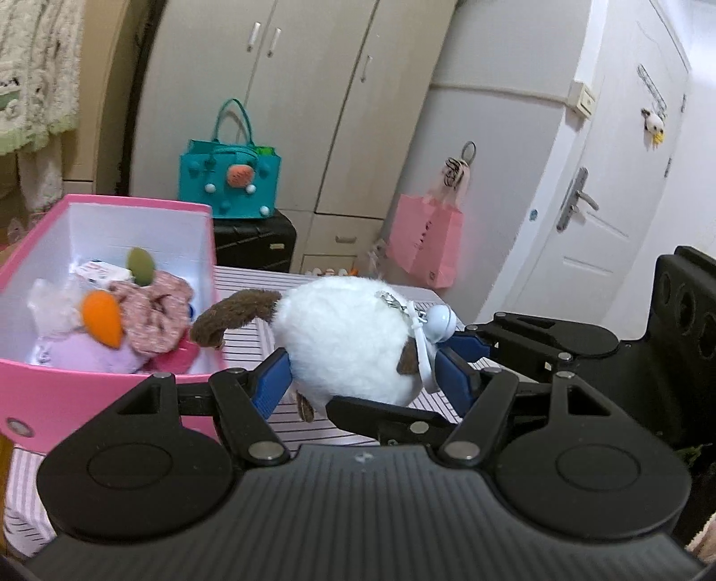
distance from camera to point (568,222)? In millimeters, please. 915 millimeters.
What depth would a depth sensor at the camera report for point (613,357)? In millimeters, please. 134 millimeters.
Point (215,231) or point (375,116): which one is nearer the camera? Point (215,231).
